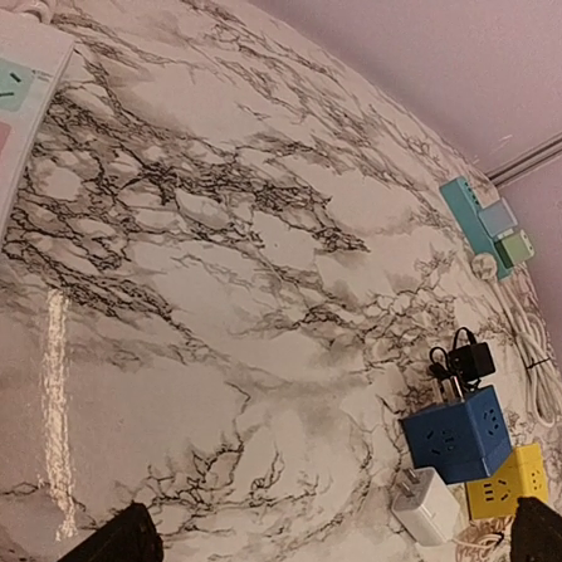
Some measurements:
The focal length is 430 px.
**If the gripper was sweeping leftward in the camera view to line up with the small white adapter located at <426, 508> and stopped now, which describes its error, overshot or stopped short?**
overshot

**Moving sideways at a steady speed, the blue cube socket located at <460, 439> would exit the picture quickest by heading which way, right or left?**
right

**If the gripper moved right, as seen from its wrist camera, would that carry it toward the blue cube socket located at <460, 439>?**
yes

